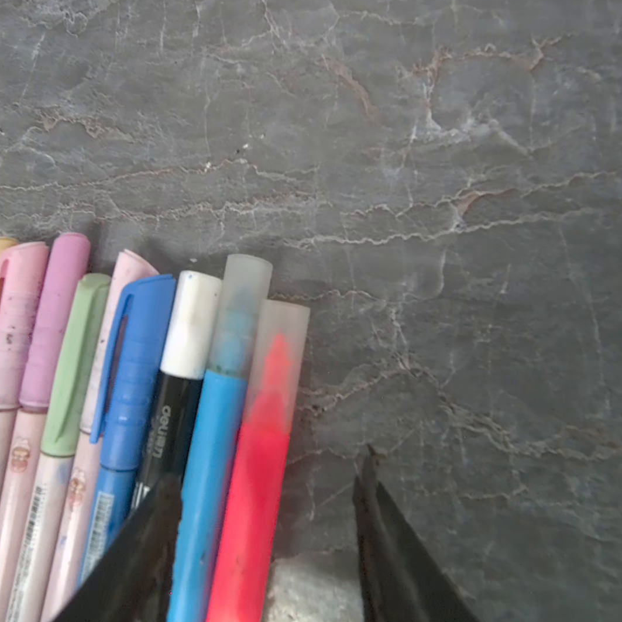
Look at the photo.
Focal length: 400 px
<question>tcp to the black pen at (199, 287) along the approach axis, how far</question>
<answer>2.0 inches</answer>
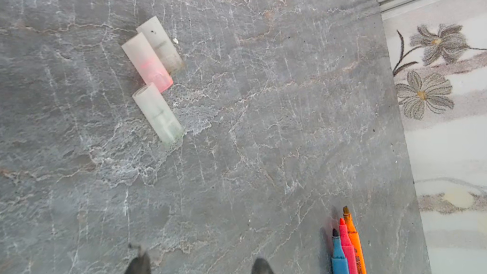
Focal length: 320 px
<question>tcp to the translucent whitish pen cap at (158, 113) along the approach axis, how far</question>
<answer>3.9 inches</answer>
